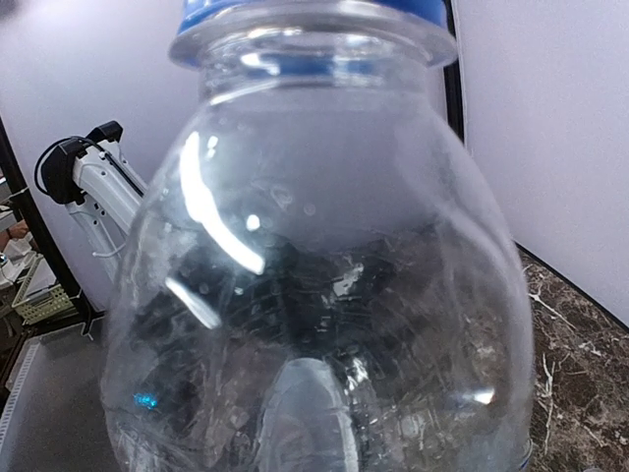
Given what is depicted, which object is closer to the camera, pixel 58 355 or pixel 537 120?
pixel 537 120

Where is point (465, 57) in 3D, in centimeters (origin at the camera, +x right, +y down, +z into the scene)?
(37.3, -41.8, 65.0)

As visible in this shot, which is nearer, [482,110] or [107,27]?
[107,27]

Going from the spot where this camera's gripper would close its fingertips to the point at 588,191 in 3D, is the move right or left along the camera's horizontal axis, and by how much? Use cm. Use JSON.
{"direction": "right", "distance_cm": 50.4}

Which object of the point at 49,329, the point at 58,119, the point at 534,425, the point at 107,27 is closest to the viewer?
the point at 534,425

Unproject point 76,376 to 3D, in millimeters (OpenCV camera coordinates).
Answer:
(-479, 290, 551)

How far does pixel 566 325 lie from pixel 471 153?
0.485 meters

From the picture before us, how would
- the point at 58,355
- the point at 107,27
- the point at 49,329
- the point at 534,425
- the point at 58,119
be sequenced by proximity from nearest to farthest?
the point at 534,425
the point at 107,27
the point at 58,119
the point at 58,355
the point at 49,329

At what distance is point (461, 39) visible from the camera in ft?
2.080

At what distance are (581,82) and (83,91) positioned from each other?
0.899 metres

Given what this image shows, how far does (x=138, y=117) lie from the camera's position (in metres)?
0.570

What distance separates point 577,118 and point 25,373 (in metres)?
1.267

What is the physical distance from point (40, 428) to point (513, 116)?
1.134 m

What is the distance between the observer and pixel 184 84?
57.0cm

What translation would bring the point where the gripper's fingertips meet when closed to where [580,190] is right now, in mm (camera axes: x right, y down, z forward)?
(500, -137, 375)

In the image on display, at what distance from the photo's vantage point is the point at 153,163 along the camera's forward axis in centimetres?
61.9

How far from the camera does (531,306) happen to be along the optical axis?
0.500 meters

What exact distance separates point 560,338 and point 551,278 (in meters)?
0.157

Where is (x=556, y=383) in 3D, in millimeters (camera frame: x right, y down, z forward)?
(364, 213, 362)

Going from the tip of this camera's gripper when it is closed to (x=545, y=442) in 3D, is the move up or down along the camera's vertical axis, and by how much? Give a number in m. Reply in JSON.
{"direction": "down", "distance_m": 0.211}

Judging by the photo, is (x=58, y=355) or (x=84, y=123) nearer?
(x=84, y=123)

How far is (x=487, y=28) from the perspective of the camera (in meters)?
0.541

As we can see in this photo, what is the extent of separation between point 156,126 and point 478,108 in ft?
2.309

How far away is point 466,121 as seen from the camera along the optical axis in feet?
2.424

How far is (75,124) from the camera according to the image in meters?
0.534

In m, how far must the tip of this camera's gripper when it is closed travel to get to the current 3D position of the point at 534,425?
0.429

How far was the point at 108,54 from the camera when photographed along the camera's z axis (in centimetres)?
49.7
